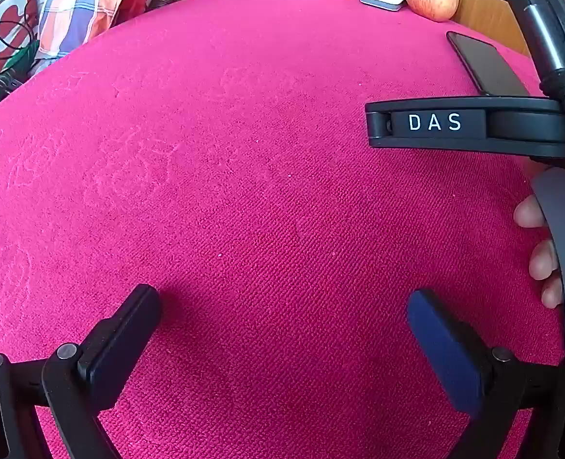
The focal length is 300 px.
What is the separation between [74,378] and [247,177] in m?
0.12

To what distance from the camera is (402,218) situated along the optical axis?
139 mm

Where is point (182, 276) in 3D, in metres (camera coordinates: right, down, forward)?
(-0.043, 0.020, 0.121)

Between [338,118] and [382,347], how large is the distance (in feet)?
0.45

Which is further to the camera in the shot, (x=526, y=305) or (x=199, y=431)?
(x=526, y=305)

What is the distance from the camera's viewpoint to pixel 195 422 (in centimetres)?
8.9

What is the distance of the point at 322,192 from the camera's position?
147 millimetres

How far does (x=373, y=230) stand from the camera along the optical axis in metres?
0.14

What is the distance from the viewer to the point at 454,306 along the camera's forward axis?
0.11 metres

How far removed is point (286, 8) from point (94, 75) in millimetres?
251

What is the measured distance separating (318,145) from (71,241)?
147 millimetres

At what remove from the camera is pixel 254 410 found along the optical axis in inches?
3.67

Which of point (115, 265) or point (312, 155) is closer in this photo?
point (115, 265)

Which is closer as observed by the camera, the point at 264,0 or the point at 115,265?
the point at 115,265

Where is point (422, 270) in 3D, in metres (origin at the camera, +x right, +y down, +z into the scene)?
(0.063, 0.019, 0.123)

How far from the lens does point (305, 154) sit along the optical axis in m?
0.16

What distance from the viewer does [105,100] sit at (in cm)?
19.7

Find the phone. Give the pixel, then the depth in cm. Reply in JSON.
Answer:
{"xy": [483, 62], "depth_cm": 22.7}
